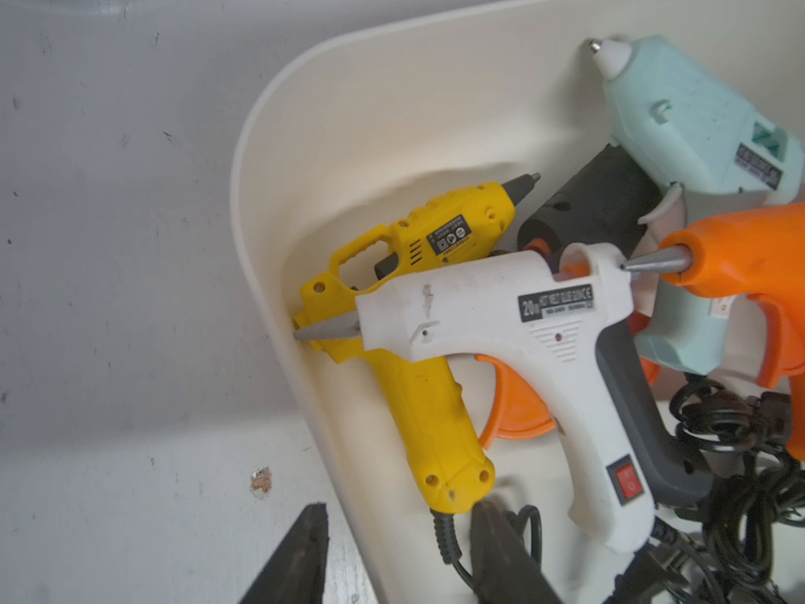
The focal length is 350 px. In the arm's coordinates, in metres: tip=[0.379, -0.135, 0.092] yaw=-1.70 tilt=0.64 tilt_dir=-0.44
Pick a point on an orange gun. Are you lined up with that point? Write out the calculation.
Orange gun: pixel (770, 254)
Spot straight below the gripper: (329, 433)
Error right in the image ≈ 0.141 m
Error up in the image ≈ 0.067 m
Image right, in the arm's axes = (cos(yaw), sin(yaw)) = (cos(-1.70), sin(-1.70)) = (-0.129, -0.992)
Image up, in the arm's axes = (-sin(yaw), cos(yaw)) = (0.992, -0.129)
Move = error right * image right + error up * image up = 0.141 * (-0.129, -0.992) + 0.067 * (0.992, -0.129) = (0.048, -0.149) m
Target = tip + move = (0.379, -0.135) + (0.048, -0.149) = (0.427, -0.284) m
Length of the move = sqrt(0.048^2 + (-0.149)^2) = 0.157 m
Lined up (within 0.02 m)? 0.157 >= 0.02, so no
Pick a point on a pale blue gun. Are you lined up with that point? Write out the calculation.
Pale blue gun: pixel (725, 162)
Spot straight below the gripper: (329, 433)
Error right in the image ≈ 0.147 m
Error up in the image ≈ 0.106 m
Image right, in the arm's axes = (cos(yaw), sin(yaw)) = (cos(-1.70), sin(-1.70)) = (-0.129, -0.992)
Image up, in the arm's axes = (-sin(yaw), cos(yaw)) = (0.992, -0.129)
Move = error right * image right + error up * image up = 0.147 * (-0.129, -0.992) + 0.106 * (0.992, -0.129) = (0.086, -0.159) m
Target = tip + move = (0.379, -0.135) + (0.086, -0.159) = (0.465, -0.294) m
Length of the move = sqrt(0.086^2 + (-0.159)^2) = 0.181 m
Lined up (within 0.02 m)? 0.181 >= 0.02, so no
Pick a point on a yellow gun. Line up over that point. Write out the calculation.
Yellow gun: pixel (451, 232)
Spot straight below the gripper: (329, 433)
Error right in the image ≈ 0.045 m
Error up in the image ≈ 0.081 m
Image right, in the arm's axes = (cos(yaw), sin(yaw)) = (cos(-1.70), sin(-1.70)) = (-0.129, -0.992)
Image up, in the arm's axes = (-sin(yaw), cos(yaw)) = (0.992, -0.129)
Move = error right * image right + error up * image up = 0.045 * (-0.129, -0.992) + 0.081 * (0.992, -0.129) = (0.075, -0.055) m
Target = tip + move = (0.379, -0.135) + (0.075, -0.055) = (0.454, -0.190) m
Length of the move = sqrt(0.075^2 + (-0.055)^2) = 0.093 m
Lined up before moving (within 0.02 m)? 0.093 >= 0.02, so no
